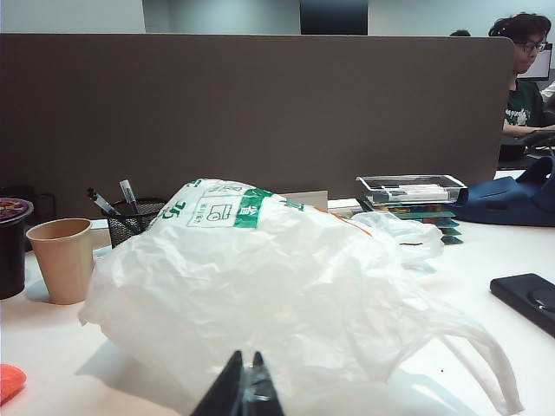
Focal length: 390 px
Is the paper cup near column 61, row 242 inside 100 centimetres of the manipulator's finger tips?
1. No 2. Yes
2.

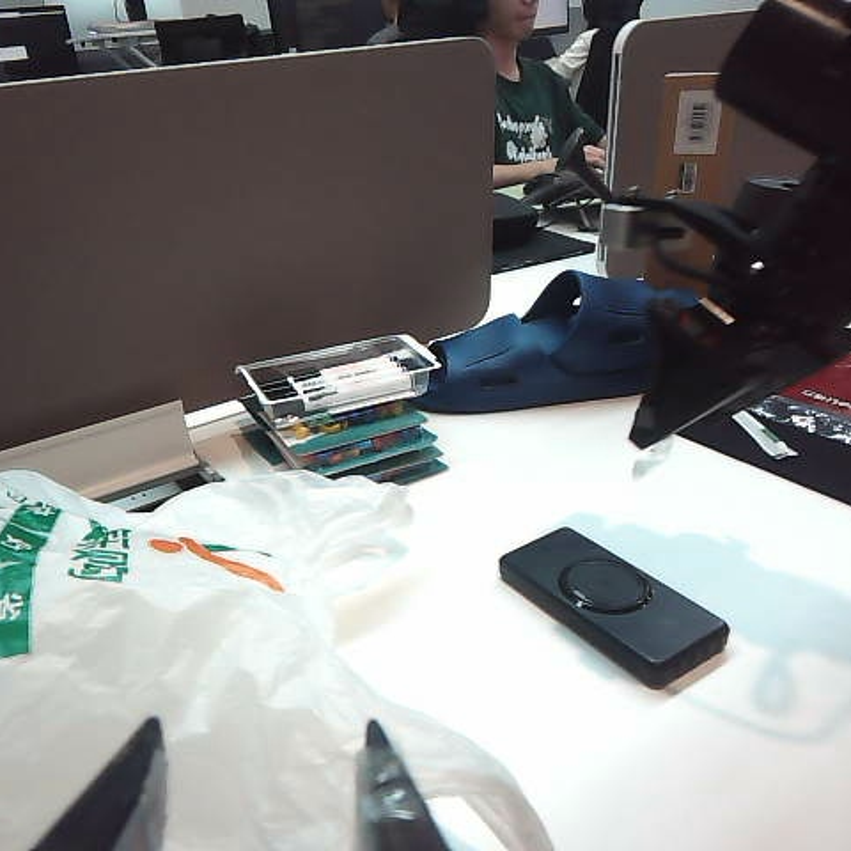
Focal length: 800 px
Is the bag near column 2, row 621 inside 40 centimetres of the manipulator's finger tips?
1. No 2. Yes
2.

